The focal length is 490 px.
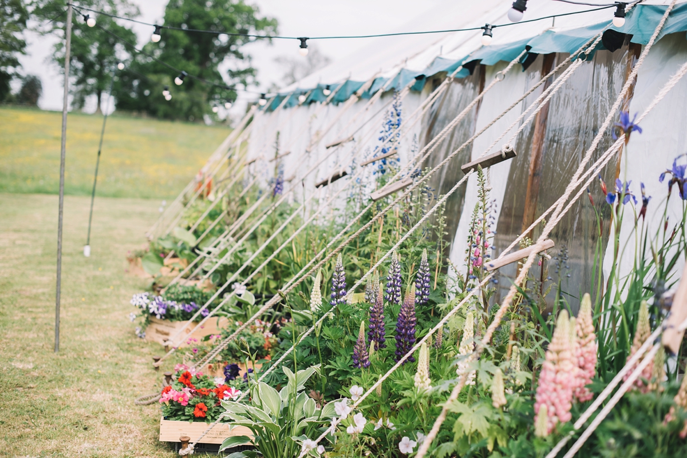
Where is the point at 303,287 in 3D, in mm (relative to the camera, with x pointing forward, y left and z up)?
(4141, 335, -497)

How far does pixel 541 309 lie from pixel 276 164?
407cm

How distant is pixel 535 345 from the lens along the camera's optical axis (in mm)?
1957

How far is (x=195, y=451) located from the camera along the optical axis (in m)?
2.71

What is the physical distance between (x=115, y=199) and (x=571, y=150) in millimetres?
14387

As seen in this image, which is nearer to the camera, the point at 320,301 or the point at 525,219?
the point at 320,301

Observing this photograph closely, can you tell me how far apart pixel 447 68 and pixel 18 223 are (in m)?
9.00

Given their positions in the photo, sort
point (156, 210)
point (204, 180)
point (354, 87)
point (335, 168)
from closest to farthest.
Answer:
1. point (335, 168)
2. point (354, 87)
3. point (204, 180)
4. point (156, 210)

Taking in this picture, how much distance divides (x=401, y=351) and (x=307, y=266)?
2.56ft

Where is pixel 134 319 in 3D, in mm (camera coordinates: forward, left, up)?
(4430, 1886, -821)

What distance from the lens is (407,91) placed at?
481 cm

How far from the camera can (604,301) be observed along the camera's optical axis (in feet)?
6.63

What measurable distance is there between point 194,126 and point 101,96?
8175mm

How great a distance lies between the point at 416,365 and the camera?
7.85 feet

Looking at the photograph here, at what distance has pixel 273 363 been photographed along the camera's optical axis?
9.46 feet

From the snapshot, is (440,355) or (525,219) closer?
(440,355)

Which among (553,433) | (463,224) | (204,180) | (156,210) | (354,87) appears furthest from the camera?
(156,210)

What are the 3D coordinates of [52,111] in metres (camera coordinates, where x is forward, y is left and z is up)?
(27.09, 16.05, 6.50)

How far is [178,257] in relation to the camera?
6133 mm

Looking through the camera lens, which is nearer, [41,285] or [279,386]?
[279,386]

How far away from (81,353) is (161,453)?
5.56 ft

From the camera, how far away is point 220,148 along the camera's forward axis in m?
8.31

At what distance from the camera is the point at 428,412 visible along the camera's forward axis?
207cm
